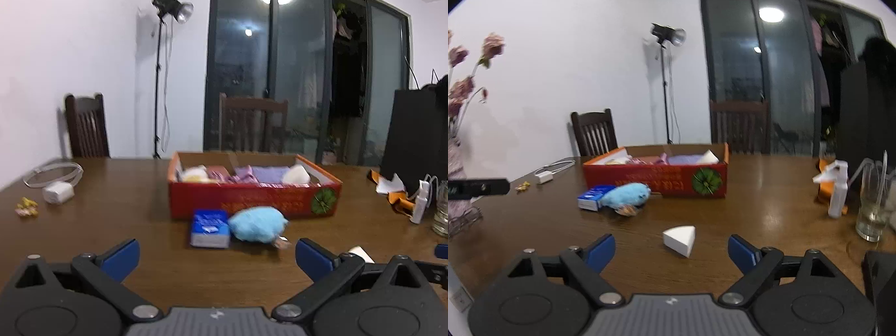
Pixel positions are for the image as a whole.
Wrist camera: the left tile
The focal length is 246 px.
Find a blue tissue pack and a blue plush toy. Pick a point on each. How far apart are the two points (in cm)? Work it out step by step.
Blue tissue pack: at (210, 227), depth ~ 35.5 cm
Blue plush toy: at (257, 224), depth ~ 34.9 cm
Offset across the image ~ 6.8 cm
Depth offset = 35.5 - 34.9 = 0.6 cm
Total distance = sqrt(offset across the image**2 + depth offset**2) = sqrt(6.8**2 + 0.6**2) = 6.8 cm
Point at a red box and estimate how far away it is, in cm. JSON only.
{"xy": [252, 198], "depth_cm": 41.9}
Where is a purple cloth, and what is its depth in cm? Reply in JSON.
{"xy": [267, 171], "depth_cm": 59.9}
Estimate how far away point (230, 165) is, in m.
0.629
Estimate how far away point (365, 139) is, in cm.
229.1
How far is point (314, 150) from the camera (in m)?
2.368
